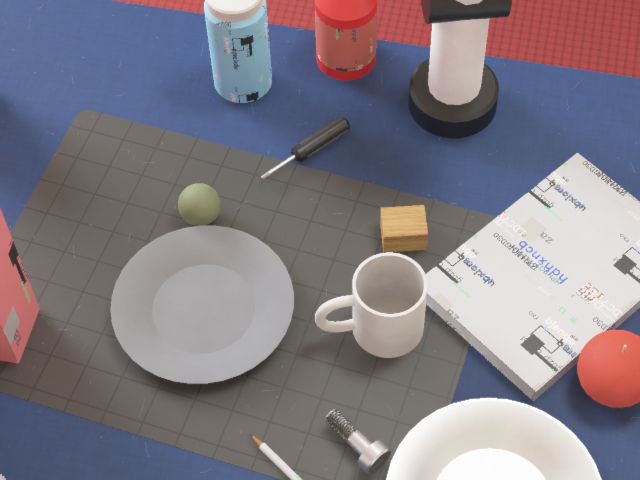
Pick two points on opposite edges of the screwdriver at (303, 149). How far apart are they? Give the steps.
Physical size ≈ 11.0 cm
Edge pixels: (261, 178), (347, 121)
Size in pixels = sqrt((347 - 261)^2 + (178 - 121)^2) = 103 px
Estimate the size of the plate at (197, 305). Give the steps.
Physical size ≈ 17.4 cm
Edge pixels: (111, 305), (293, 305)
Size in pixels = 293 - 111 = 182 px
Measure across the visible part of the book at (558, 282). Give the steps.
Physical size ≈ 15.6 cm
Edge pixels: (499, 215), (602, 331)
Size in pixels = sqrt((602 - 499)^2 + (331 - 215)^2) = 155 px
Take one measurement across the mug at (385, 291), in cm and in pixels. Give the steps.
Physical size ≈ 9.8 cm
Edge pixels: (359, 344), (403, 255)
Size in pixels = sqrt((403 - 359)^2 + (344 - 255)^2) = 99 px
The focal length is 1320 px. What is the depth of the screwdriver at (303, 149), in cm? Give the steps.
Distance = focal length * physical size / size in pixels = 1320 * 11.0 / 103 = 141.0 cm
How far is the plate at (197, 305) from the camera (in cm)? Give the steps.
Distance = focal length * physical size / size in pixels = 1320 * 17.4 / 182 = 126.2 cm
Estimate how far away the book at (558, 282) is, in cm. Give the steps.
Distance = focal length * physical size / size in pixels = 1320 * 15.6 / 155 = 132.9 cm
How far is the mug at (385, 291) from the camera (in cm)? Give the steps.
Distance = focal length * physical size / size in pixels = 1320 * 9.8 / 99 = 130.7 cm
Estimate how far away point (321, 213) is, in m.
1.333
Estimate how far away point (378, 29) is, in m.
2.575
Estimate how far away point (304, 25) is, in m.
2.584
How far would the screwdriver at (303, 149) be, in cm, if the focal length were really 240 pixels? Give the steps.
Distance = focal length * physical size / size in pixels = 240 * 11.0 / 103 = 25.6 cm
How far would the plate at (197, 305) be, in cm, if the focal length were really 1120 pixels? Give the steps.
Distance = focal length * physical size / size in pixels = 1120 * 17.4 / 182 = 107.1 cm
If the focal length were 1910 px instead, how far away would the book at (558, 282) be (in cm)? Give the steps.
Distance = focal length * physical size / size in pixels = 1910 * 15.6 / 155 = 192.2 cm
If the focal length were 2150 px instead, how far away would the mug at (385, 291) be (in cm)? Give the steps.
Distance = focal length * physical size / size in pixels = 2150 * 9.8 / 99 = 212.8 cm
